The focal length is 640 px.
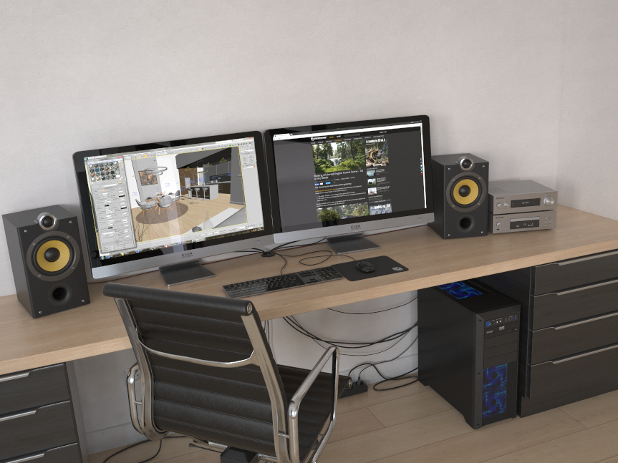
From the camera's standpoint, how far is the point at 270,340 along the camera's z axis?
2.85 m

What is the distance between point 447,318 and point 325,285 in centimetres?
71

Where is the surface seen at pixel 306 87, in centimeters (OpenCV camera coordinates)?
(-1, -60, 262)

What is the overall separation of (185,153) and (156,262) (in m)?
0.42

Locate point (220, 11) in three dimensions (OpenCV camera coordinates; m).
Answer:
(-0.34, -0.85, 2.42)

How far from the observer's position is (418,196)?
107 inches

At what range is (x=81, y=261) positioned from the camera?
2210mm

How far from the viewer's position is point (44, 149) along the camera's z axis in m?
2.31

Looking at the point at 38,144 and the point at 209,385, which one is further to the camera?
the point at 38,144

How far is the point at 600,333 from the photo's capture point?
2.75 metres

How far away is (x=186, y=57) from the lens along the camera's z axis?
2.41m

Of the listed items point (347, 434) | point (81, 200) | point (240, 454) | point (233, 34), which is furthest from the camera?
point (347, 434)

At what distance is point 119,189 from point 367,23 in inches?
48.5

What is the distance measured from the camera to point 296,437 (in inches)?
68.9

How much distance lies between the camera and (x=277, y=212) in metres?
2.57

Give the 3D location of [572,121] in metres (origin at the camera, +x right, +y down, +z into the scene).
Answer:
(1.26, -0.53, 3.06)

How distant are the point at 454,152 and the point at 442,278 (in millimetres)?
819

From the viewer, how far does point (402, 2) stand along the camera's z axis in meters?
2.68

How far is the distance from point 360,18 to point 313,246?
0.98m

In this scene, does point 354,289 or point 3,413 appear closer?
point 3,413

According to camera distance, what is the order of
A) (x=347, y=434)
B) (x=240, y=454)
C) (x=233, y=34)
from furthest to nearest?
(x=347, y=434), (x=233, y=34), (x=240, y=454)

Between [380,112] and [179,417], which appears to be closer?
[179,417]

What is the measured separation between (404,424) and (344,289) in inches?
33.0
